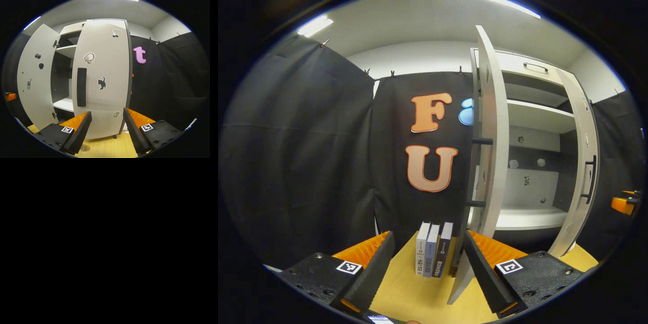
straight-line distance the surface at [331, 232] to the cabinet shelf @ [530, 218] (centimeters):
93.9
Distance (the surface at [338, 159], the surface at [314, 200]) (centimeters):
27.7
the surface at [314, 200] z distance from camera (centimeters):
47.4
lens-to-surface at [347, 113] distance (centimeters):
68.8
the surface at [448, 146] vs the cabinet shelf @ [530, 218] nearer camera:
cabinet shelf @ [530, 218]
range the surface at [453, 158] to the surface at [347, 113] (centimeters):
70.4
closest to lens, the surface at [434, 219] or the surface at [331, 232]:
surface at [331, 232]
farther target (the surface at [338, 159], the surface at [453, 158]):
surface at [453, 158]
